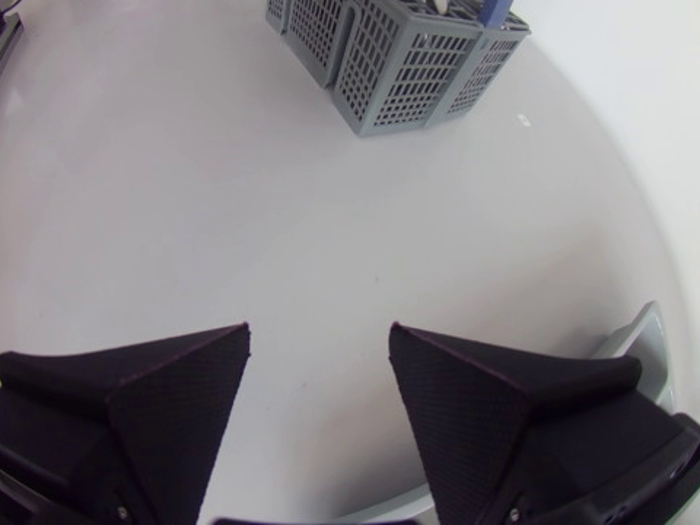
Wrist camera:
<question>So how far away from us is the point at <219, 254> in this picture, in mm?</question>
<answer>195 millimeters.</answer>
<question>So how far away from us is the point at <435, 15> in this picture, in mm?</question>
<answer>154 millimeters.</answer>
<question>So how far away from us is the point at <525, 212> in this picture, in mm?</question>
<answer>280 millimeters.</answer>
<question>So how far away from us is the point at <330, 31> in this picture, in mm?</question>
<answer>212 millimeters.</answer>
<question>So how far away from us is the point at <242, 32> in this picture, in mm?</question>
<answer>275 millimeters.</answer>
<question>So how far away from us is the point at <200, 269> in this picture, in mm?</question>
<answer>189 millimeters.</answer>
